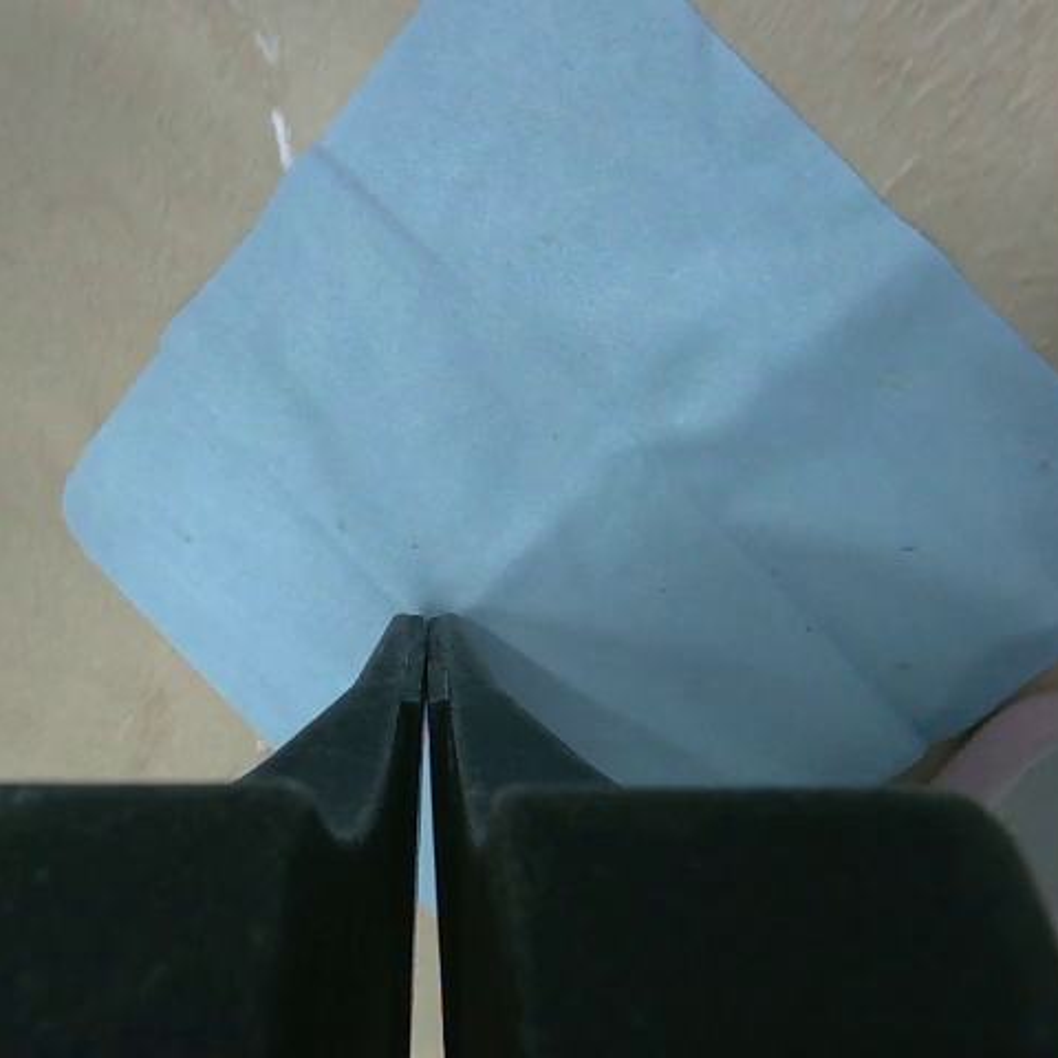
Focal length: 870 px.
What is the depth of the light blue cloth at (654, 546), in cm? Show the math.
Real size ≈ 13.6 cm
Opposite edges: (282, 181), (888, 775)
Size in pixels = √((888 - 282)² + (775 - 181)²) = 849 px
Depth = focal length · real size / size in pixels = 870 · 13.6 / 849 = 13.9 cm
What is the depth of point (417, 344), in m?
0.140
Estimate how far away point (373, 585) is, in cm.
15.4
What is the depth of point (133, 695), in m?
0.176
